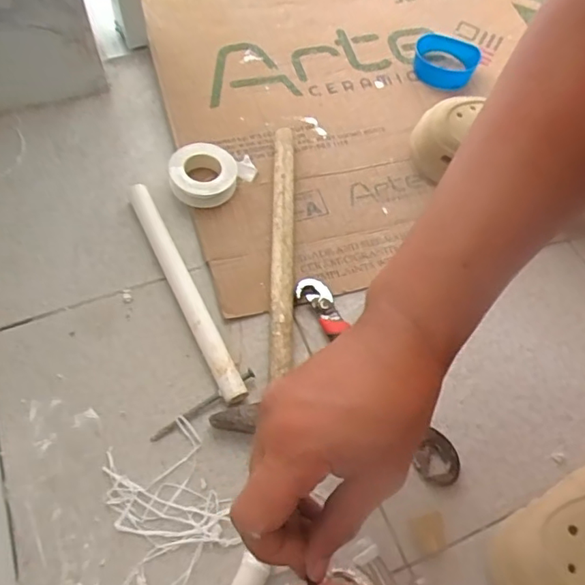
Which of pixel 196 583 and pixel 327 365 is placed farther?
pixel 196 583

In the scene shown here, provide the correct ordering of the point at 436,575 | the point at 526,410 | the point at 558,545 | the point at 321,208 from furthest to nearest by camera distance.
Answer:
the point at 321,208 → the point at 526,410 → the point at 436,575 → the point at 558,545

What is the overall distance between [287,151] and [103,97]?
0.227m

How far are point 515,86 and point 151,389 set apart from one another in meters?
0.344

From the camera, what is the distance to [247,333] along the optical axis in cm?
47.9

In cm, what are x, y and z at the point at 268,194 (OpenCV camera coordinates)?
(-2.5, -10.0, 55.2)

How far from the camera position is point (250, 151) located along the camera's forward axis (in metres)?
0.573

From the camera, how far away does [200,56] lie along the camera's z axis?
63.1cm

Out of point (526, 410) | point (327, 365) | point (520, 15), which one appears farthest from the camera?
point (520, 15)

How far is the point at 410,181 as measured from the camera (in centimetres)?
57.3

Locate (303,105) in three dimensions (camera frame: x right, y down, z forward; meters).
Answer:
(0.012, -0.212, 0.609)

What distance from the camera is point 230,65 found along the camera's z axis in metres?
0.621

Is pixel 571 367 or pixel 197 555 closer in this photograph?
pixel 197 555

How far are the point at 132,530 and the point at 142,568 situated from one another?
0.027 meters

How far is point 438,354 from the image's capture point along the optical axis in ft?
0.902

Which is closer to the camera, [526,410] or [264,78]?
[526,410]

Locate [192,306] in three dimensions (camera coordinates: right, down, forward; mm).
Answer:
(-88, 12, 475)

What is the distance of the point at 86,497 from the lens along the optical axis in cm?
40.0

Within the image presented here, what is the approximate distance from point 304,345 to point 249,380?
0.193 feet

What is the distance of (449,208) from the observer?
0.285 meters

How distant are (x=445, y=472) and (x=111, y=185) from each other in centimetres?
41.2

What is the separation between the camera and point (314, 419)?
9.65 inches

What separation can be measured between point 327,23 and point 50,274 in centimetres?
45.3
